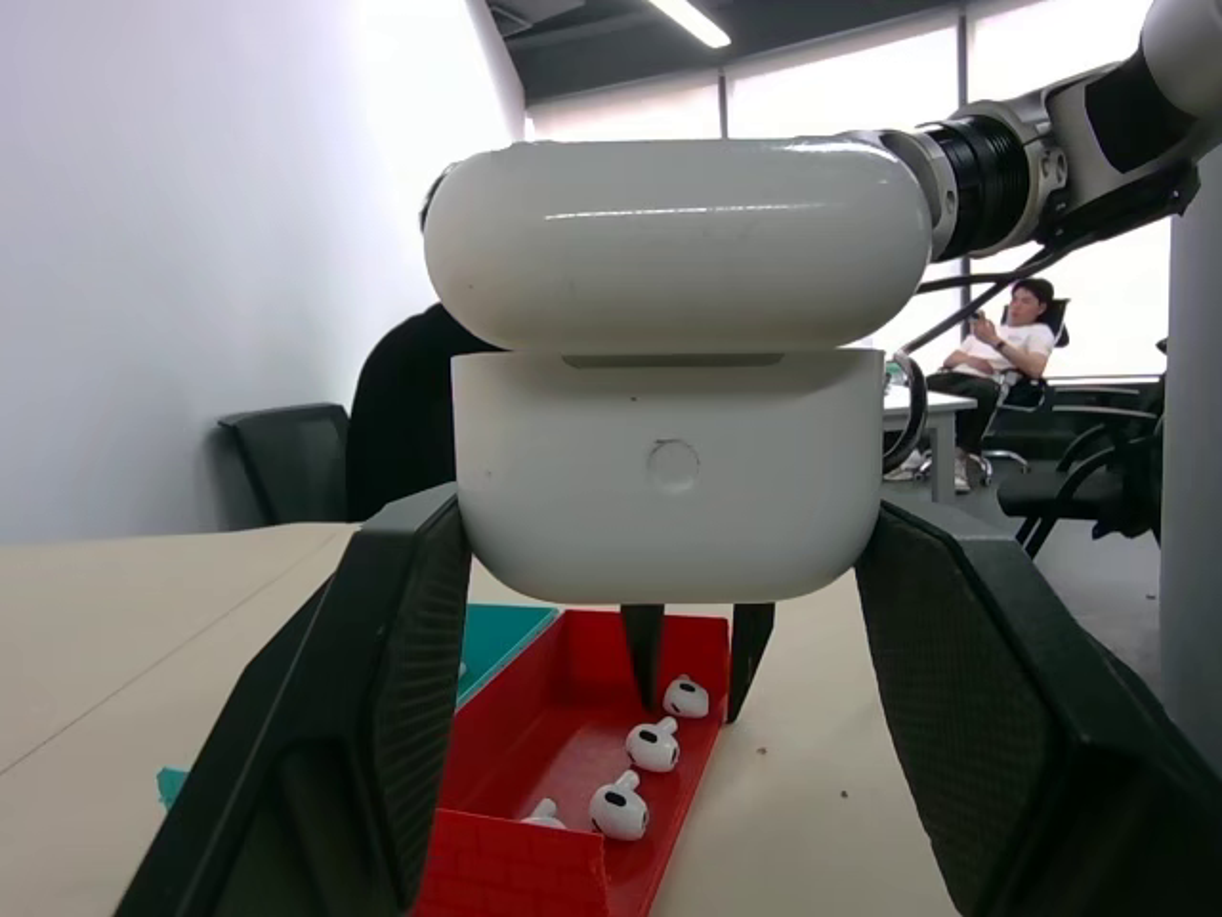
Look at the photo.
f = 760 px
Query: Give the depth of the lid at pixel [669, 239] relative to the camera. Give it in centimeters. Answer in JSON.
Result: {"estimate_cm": 7.0}
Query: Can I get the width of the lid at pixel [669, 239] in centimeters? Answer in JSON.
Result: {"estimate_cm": 2.1}
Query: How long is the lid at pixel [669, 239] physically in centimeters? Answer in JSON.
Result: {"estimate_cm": 5.1}
